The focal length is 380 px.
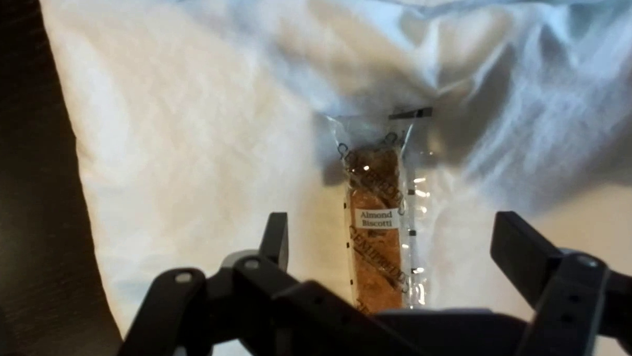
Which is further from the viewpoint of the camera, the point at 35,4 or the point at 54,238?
the point at 54,238

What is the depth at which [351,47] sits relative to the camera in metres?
0.162

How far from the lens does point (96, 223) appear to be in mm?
204

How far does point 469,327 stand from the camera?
9.0 cm

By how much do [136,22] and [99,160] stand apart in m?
0.072

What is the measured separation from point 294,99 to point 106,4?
0.284 ft

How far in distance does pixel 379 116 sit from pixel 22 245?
0.228 m

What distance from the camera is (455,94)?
0.546 feet

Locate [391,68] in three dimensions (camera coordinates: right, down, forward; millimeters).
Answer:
(33, -47, 163)

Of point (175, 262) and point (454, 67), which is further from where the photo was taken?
point (175, 262)

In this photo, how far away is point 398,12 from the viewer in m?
0.161

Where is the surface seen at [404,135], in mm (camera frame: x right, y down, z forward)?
(42, -20, 180)

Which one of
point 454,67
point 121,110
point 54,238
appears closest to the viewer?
point 454,67

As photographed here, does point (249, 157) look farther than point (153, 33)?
Yes

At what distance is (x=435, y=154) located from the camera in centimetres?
18.4

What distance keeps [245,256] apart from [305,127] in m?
0.083

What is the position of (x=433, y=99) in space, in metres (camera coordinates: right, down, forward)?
(0.052, -0.035, 0.169)

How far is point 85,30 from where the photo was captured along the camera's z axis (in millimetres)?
164

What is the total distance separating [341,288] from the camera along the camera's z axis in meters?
0.215

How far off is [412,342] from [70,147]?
0.683 ft

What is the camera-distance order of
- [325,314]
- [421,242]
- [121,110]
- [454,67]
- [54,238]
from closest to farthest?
[325,314] < [454,67] < [121,110] < [421,242] < [54,238]

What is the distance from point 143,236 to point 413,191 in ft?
0.480

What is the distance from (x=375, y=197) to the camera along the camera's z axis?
17.8cm
